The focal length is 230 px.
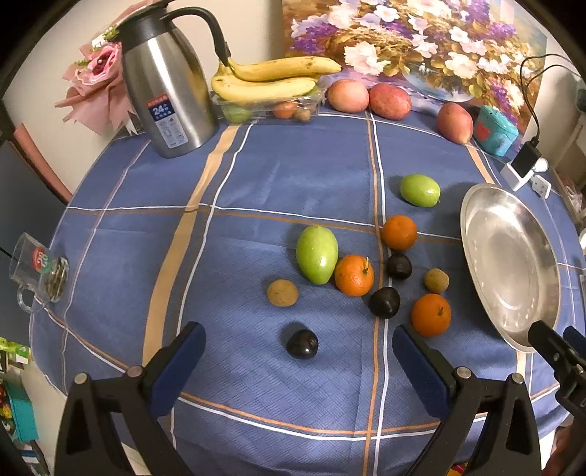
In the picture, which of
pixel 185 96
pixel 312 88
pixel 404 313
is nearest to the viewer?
pixel 404 313

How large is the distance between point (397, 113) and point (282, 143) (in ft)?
0.68

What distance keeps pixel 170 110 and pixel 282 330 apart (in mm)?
324

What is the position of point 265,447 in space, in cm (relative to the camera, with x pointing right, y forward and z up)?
(-2.8, 14.4, -16.8)

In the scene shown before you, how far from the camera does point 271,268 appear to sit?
217 millimetres

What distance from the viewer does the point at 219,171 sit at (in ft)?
0.91

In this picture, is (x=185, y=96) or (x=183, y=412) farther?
(x=185, y=96)

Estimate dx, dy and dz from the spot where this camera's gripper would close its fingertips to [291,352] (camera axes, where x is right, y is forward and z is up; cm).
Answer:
(-0.4, 4.0, -4.2)

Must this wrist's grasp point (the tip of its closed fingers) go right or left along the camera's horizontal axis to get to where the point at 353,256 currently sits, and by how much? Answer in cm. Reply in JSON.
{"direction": "right", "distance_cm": 5.0}

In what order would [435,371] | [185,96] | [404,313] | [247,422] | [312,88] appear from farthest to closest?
[312,88] → [185,96] → [404,313] → [247,422] → [435,371]

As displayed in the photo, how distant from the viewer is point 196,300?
20.7cm

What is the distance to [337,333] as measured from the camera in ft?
0.62

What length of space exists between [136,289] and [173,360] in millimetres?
200

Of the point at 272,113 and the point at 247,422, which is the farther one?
the point at 272,113

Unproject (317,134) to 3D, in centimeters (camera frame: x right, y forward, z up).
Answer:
(3.1, 29.9, 18.3)

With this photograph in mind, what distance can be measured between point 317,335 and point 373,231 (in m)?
0.12

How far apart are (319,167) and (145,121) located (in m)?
0.28

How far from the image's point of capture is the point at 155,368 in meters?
0.06

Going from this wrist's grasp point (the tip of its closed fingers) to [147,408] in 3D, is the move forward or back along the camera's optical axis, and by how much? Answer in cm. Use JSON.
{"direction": "back", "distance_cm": 8.5}

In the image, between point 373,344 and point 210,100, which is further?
point 210,100

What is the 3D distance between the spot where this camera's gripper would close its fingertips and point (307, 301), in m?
0.07

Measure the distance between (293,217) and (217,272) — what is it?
9.9 centimetres

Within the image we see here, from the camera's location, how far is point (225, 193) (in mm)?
259

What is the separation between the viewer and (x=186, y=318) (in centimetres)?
19.9

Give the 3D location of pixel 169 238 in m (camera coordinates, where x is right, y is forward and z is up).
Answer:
(-0.153, 0.239, 0.023)

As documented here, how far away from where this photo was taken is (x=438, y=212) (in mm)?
234

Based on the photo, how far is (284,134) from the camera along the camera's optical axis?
0.30 metres
